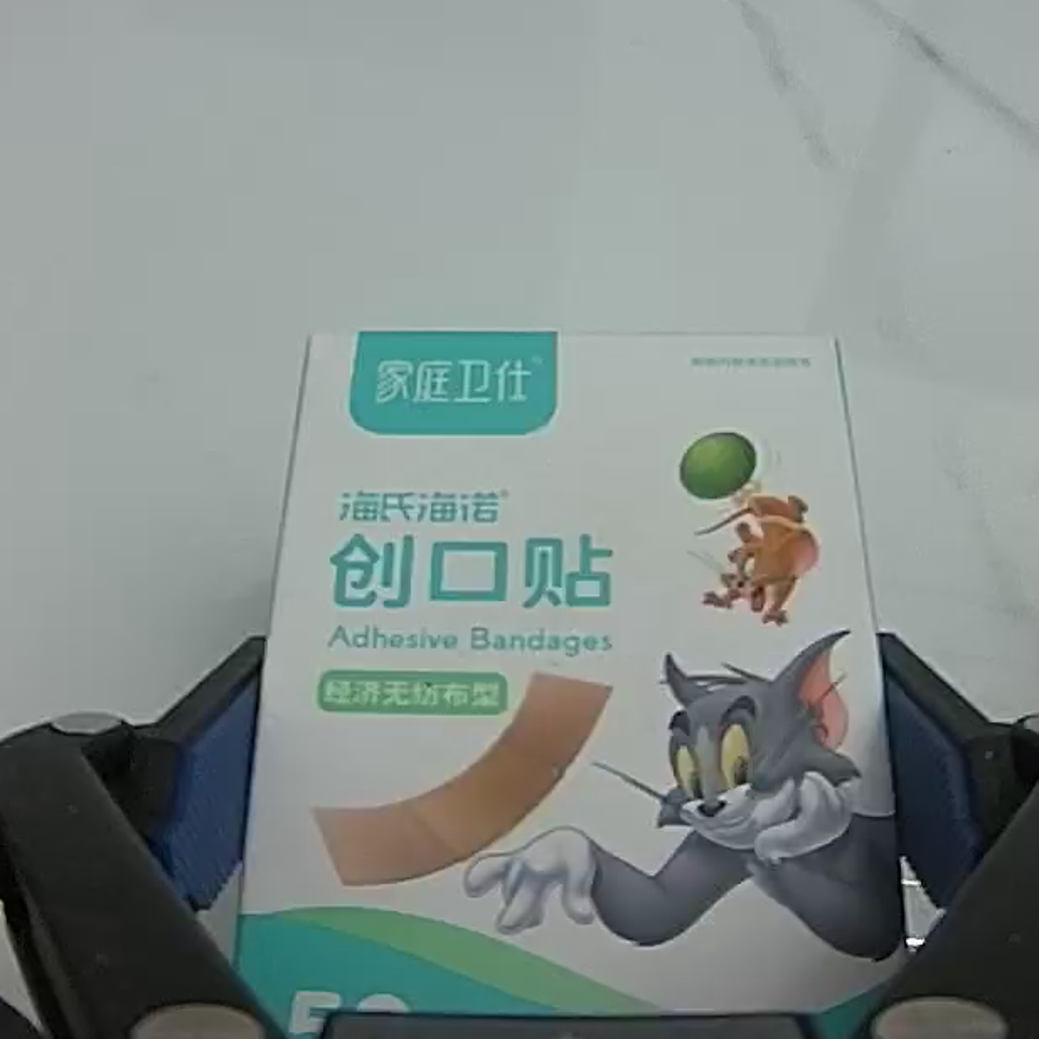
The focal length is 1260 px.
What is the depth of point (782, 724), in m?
0.13
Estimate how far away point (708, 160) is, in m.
0.31
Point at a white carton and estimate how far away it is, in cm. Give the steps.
Pixel: (575, 736)
Edge pixels: (261, 695), (880, 669)
Apparent size = √((880 − 261)² + (695 − 669)²) = 620 px
Physical size ≈ 6.6 cm
Depth = focal length × physical size / apparent size = 1260 × 6.6 / 620 = 13.4 cm
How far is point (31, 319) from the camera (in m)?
0.26
